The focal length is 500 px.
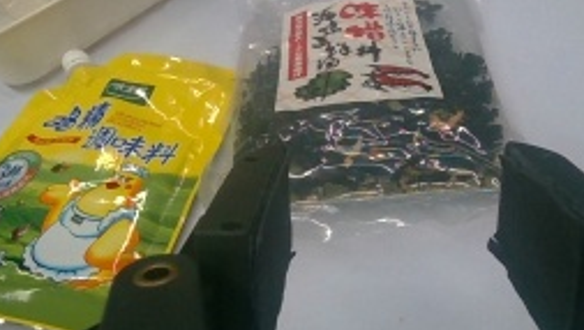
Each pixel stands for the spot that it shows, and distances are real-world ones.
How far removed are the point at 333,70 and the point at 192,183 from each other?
11.0cm

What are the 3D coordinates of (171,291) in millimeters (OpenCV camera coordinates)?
(-15, 16, 66)

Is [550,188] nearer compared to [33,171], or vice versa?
[550,188]

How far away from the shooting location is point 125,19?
1.411ft

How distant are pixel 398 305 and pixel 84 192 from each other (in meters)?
0.184

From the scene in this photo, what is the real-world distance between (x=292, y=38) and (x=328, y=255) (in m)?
0.166

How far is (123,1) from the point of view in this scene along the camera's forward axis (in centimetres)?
41.8

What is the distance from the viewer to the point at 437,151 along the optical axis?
26.6cm

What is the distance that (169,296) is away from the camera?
0.065 m

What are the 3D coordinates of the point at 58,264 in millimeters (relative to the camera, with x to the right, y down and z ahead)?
(-116, 50, 270)

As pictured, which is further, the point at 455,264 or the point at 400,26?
the point at 400,26

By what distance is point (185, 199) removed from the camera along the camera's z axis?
0.296 m

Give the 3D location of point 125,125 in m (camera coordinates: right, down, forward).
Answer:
(-0.104, -0.025, 0.333)

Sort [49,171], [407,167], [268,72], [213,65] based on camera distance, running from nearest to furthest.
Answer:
[407,167] < [49,171] < [268,72] < [213,65]

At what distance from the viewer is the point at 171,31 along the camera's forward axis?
0.425 m

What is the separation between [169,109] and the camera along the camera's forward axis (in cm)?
34.4

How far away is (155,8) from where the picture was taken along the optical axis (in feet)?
1.479

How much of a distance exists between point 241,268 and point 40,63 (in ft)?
1.230

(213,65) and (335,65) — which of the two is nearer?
(335,65)

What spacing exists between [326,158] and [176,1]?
25.8 centimetres

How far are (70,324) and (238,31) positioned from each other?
9.69 inches

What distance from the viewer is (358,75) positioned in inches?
12.15

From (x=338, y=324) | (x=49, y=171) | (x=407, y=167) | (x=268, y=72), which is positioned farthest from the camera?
(x=268, y=72)
